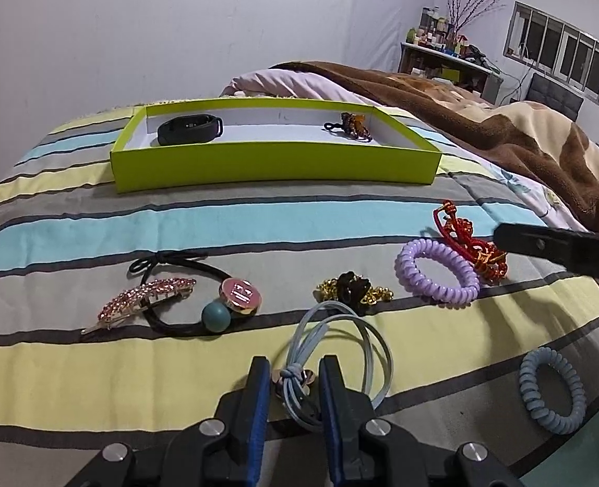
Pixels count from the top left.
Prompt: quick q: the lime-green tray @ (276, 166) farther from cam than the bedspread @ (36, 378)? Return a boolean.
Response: True

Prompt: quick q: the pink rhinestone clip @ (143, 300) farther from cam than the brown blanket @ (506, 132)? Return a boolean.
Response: False

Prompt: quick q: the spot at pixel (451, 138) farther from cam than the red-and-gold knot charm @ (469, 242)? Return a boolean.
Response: True

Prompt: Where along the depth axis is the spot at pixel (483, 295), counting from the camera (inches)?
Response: The depth is 6.9 inches.

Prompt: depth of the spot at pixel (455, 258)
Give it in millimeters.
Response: Roughly 190 millimeters.

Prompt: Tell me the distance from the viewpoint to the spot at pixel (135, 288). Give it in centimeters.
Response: Depth: 14.2 centimeters.

